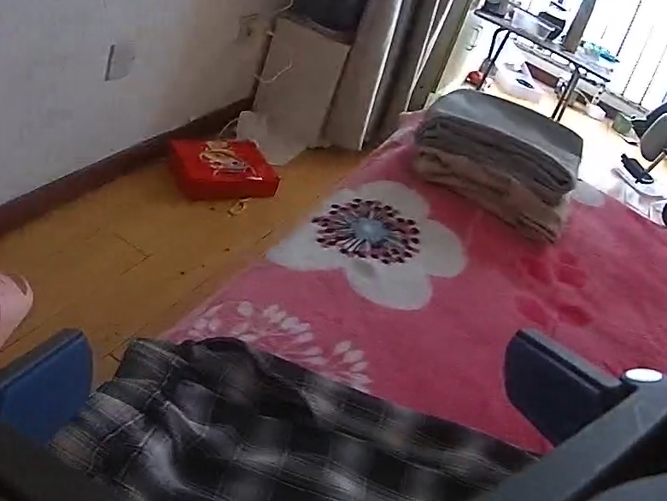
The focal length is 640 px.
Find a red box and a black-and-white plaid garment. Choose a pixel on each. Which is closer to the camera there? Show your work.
Red box: at (209, 170), depth ≈ 158.6 cm
Black-and-white plaid garment: at (219, 421), depth ≈ 43.4 cm
Compare the depths: 43.4 < 158.6
Answer: black-and-white plaid garment
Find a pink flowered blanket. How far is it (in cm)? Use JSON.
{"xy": [400, 290], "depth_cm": 66.4}
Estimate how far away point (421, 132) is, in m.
0.90
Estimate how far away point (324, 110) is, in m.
1.89
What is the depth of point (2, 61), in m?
1.06
